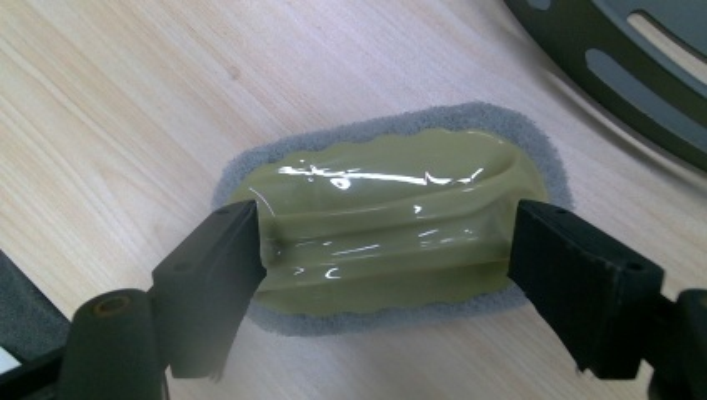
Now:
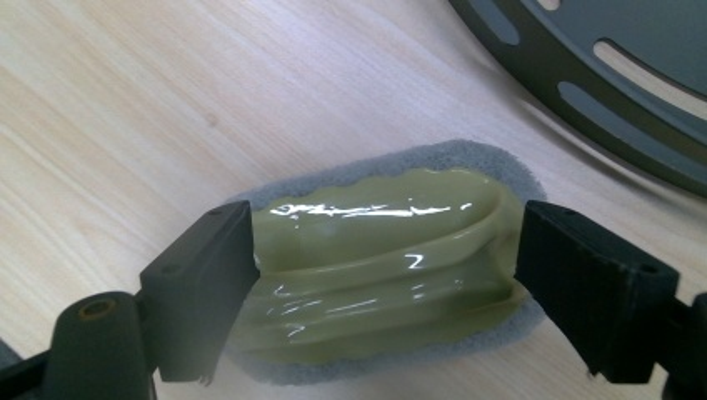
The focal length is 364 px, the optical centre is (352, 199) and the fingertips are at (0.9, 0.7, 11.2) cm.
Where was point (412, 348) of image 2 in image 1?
[416, 305]
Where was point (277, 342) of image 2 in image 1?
[285, 283]
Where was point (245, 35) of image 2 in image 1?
out of view
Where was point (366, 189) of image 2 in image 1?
[380, 146]
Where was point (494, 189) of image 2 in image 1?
[509, 150]
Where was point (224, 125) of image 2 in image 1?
[245, 79]
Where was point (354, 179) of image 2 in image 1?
[370, 136]
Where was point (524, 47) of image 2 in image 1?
[554, 12]
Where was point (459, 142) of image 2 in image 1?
[477, 104]
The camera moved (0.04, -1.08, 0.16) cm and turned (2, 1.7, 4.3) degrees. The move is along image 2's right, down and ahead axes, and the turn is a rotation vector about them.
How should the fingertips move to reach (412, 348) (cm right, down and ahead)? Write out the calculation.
Match in image 1: (416, 305)
Lens distortion: small
Without the rotation = (416, 305) rotated by (-2, -1.7, -4.3) degrees = (414, 314)
Shift in y = 314 - 348 = -34 px
Pixels from centre = 314 - 199 = 115 px
Depth = (focal length * move down - pixels from centre * move ahead) / shift = (364 * (-1.08) - 115 * 0.16) / (-34) = (-393.12 - 18.4) / (-34) = -411.52 / (-34) = 12.1 cm
Right of the camera = (x - centre x) * depth / focal length = (412 - 352) * 12.1 / 364 = 2.0 cm
Down from the camera = (y - centre y) * depth / focal length = (348 - 199) * 12.1 / 364 = 5.0 cm
From the fingertips = (right, down, depth) - fingertips = (2.0, 5.0, 12.1) - (0.9, 0.7, 11.2) = (1.1, 4.3, 0.9) cm
Between the fingers? no
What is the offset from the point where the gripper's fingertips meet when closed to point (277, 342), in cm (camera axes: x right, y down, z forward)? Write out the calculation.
Match in image 1: (285, 283)
Lens distortion: small
Without the rotation = (285, 283) rotated by (-2, -1.7, -4.3) degrees = (280, 302)
Shift in y = 302 - 342 = -40 px
Pixels from centre = 302 - 199 = 103 px
Depth = (focal length * move down - pixels from centre * move ahead) / shift = (364 * (-1.08) - 103 * 0.16) / (-40) = (-393.12 - 16.48) / (-40) = -409.6 / (-40) = 10.2 cm
Right of the camera = (x - centre x) * depth / focal length = (277 - 352) * 10.2 / 364 = -2.1 cm
Down from the camera = (y - centre y) * depth / focal length = (342 - 199) * 10.2 / 364 = 4.0 cm
From the fingertips = (right, down, depth) - fingertips = (-2.1, 4.0, 10.2) - (0.9, 0.7, 11.2) = (-3.0, 3.3, -1.0) cm
Between the fingers? no
